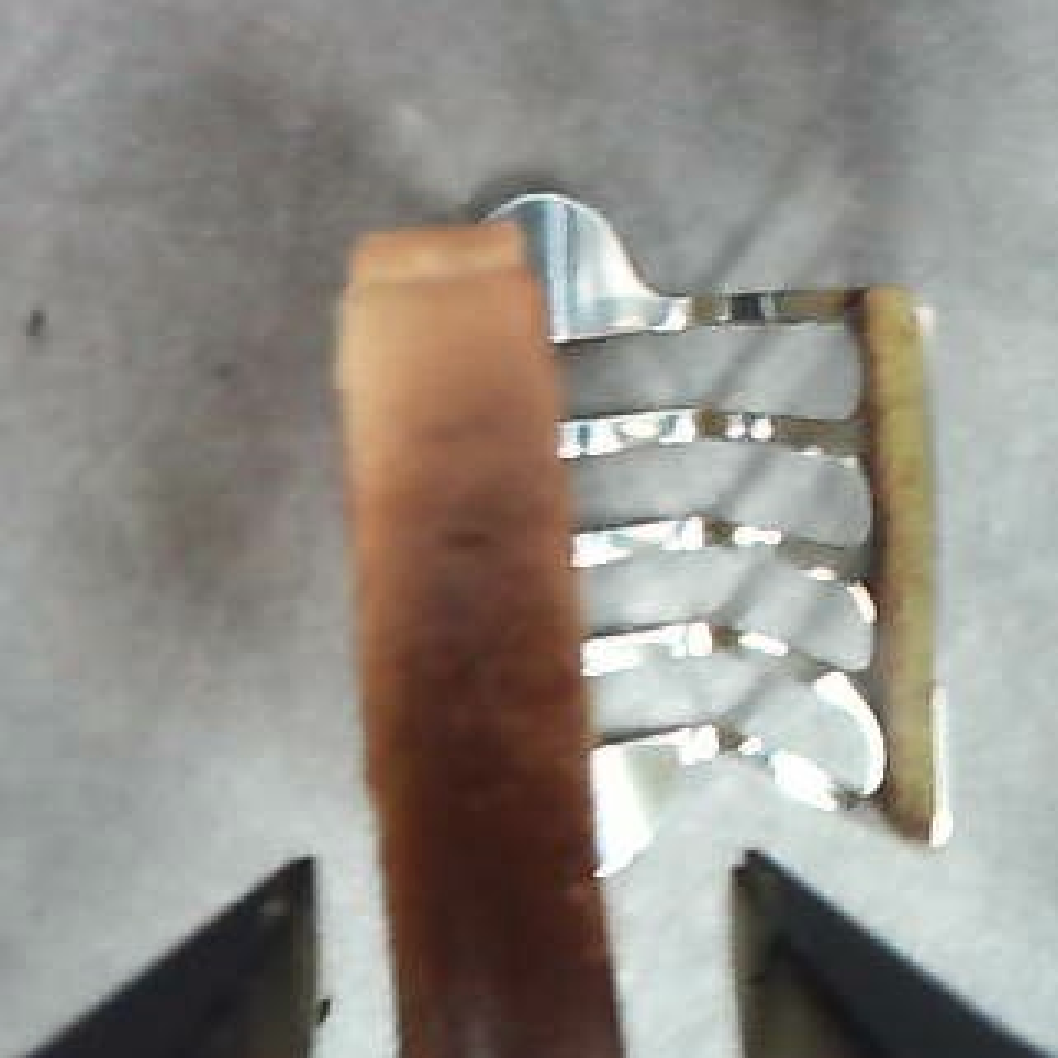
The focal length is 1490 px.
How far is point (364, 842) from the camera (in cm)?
26.2
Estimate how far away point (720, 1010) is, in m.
0.283
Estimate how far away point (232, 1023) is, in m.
0.102
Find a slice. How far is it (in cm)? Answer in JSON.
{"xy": [469, 614], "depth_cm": 10.7}
